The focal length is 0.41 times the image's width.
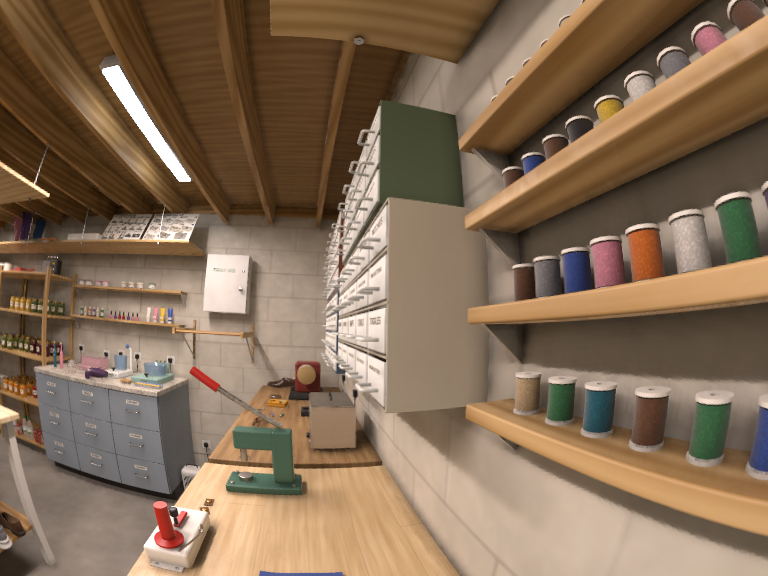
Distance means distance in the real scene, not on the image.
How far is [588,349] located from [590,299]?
4.22 inches

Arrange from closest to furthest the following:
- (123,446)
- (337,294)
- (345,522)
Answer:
(345,522), (337,294), (123,446)

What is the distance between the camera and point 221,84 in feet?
3.528

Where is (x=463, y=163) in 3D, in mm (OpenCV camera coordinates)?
(150, -235, 551)

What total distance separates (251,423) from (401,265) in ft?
4.307

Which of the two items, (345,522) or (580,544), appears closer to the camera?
(580,544)

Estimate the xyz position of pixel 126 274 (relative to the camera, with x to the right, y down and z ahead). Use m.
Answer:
(-2.305, -0.121, 2.158)

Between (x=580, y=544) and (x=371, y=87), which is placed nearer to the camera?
(x=580, y=544)

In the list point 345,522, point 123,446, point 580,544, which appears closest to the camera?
point 580,544

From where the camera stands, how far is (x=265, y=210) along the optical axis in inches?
87.03

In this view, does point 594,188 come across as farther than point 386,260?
No

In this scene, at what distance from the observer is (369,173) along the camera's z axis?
601mm

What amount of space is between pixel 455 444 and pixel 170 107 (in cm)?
168.6

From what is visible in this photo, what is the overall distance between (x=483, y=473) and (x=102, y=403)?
2437mm

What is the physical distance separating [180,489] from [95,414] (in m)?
0.850

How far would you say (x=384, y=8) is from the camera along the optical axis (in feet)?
1.358

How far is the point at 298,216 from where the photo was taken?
261.2 centimetres

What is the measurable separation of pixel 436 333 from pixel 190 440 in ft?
8.772

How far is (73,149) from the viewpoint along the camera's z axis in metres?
1.081

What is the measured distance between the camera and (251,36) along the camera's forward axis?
2.754 ft

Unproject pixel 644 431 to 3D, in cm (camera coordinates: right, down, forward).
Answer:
(18.4, 10.1, 15.2)

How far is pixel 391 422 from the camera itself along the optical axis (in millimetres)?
945

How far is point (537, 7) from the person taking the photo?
28.7cm
